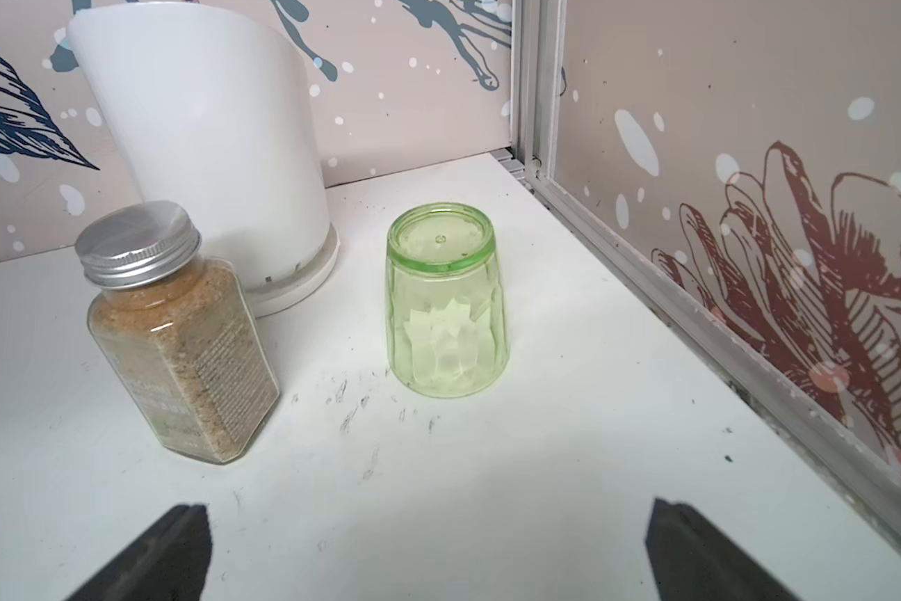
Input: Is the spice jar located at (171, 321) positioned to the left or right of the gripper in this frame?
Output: Left.
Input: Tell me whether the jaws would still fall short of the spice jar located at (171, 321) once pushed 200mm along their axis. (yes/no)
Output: No.
